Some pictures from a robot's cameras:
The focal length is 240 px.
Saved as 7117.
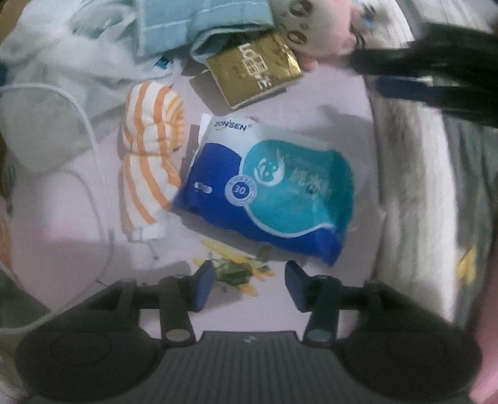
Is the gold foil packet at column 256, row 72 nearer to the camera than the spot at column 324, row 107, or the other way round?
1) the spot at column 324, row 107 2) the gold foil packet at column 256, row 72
2)
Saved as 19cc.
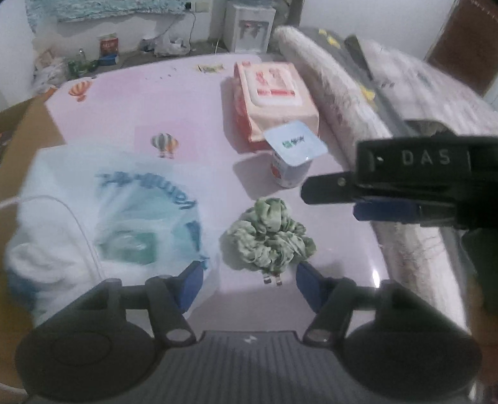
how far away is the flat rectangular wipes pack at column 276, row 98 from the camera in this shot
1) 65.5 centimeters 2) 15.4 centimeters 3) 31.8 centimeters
3)
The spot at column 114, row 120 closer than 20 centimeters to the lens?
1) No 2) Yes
1)
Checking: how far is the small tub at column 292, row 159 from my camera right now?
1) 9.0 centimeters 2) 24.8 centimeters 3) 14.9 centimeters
2)
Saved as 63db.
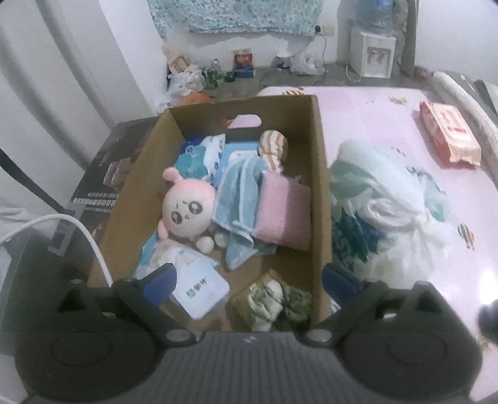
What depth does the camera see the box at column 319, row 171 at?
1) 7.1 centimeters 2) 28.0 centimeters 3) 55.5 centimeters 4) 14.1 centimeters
2)
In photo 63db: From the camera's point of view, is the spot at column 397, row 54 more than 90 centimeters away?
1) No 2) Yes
2)
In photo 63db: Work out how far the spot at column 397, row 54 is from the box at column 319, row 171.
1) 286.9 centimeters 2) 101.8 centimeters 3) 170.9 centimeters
3)
